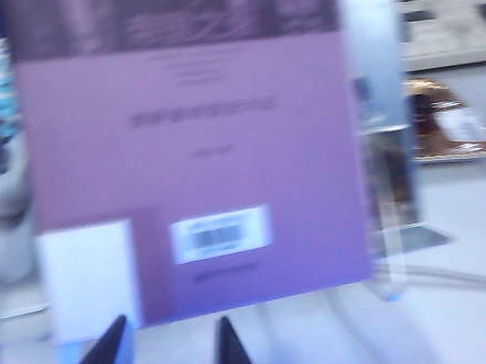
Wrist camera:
fingertips to the purple book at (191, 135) along approach axis: 11.5 cm
